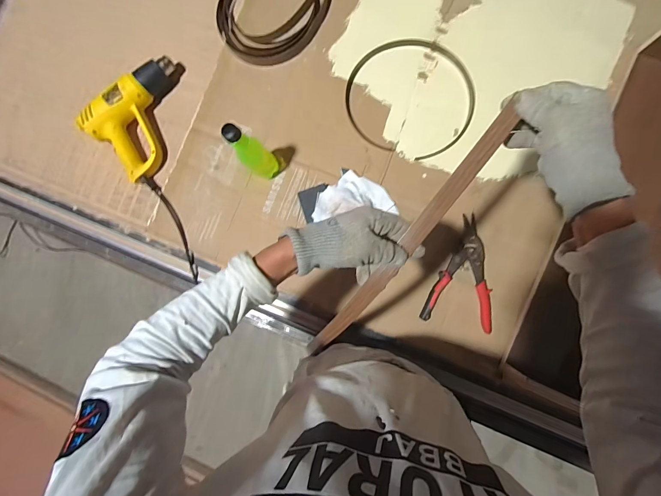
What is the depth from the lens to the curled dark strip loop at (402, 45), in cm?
73.2
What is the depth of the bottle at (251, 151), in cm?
66.4
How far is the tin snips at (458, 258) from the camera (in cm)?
68.8
